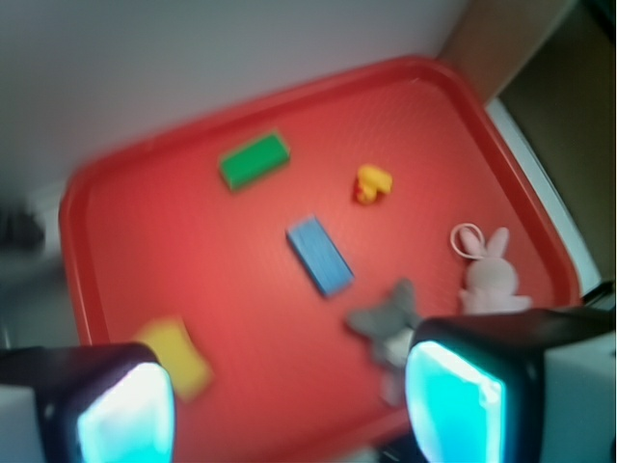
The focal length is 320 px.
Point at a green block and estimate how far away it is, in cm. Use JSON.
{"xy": [266, 153], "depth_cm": 31.1}
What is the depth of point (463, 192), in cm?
31.0
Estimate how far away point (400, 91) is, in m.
0.335
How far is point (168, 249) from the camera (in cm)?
29.8
